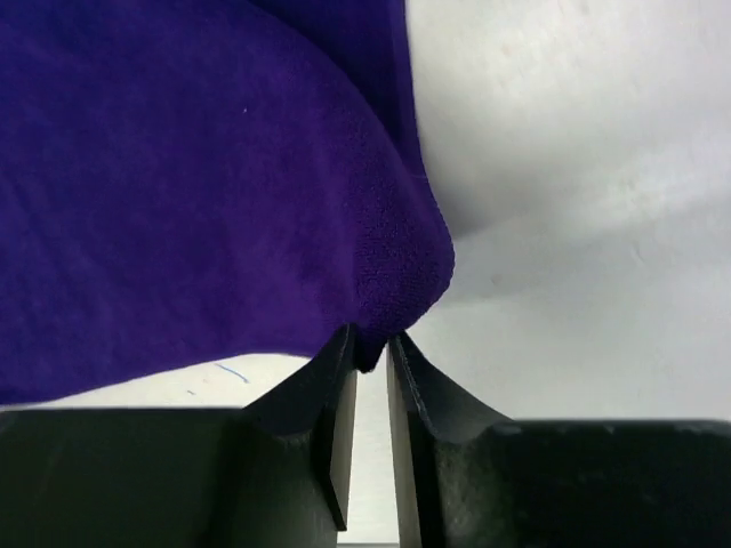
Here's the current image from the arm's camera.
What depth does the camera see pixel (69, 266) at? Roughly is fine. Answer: Looks like 24 cm.
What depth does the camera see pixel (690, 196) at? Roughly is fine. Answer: Looks like 16 cm.
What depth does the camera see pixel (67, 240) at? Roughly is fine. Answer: Looks like 23 cm.
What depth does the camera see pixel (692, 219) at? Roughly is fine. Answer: Looks like 17 cm.
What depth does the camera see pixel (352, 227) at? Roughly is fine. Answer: Looks like 16 cm.
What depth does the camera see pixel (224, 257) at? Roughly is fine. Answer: Looks like 21 cm.
